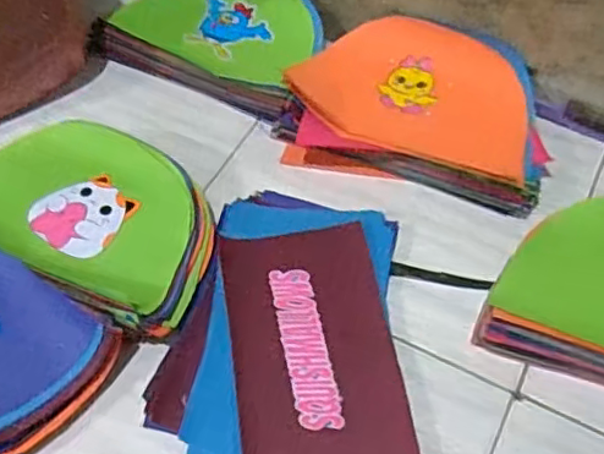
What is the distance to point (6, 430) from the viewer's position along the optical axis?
0.623 m

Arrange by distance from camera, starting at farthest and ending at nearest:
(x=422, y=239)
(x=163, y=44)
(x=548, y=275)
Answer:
1. (x=163, y=44)
2. (x=422, y=239)
3. (x=548, y=275)

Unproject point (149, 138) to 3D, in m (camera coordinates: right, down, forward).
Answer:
(-0.196, -0.113, 0.901)

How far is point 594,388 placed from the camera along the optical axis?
2.354ft

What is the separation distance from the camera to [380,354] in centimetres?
72.5

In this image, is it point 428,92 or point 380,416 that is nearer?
point 380,416

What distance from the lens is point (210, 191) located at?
2.779ft

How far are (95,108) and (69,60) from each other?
8.4 cm

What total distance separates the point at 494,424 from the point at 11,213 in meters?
0.542

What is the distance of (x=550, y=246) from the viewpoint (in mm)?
773

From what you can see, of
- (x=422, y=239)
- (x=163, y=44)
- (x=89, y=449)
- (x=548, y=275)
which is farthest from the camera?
(x=163, y=44)

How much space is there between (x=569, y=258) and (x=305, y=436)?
336mm

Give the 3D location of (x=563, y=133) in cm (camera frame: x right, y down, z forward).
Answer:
(36.1, -12.8, 103.6)

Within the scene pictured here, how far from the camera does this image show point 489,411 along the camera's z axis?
70.4 centimetres

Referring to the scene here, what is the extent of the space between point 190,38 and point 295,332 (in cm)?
44.2

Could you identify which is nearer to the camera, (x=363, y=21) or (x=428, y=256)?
(x=428, y=256)

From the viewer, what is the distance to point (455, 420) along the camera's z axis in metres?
0.695

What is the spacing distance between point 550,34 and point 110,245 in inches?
22.45

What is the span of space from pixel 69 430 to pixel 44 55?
0.476 m

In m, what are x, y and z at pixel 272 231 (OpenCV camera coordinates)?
(-0.035, 0.006, 0.796)

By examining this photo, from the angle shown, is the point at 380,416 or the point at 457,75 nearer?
the point at 380,416

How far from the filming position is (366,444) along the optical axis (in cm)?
65.8

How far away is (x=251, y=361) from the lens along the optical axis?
0.695 meters
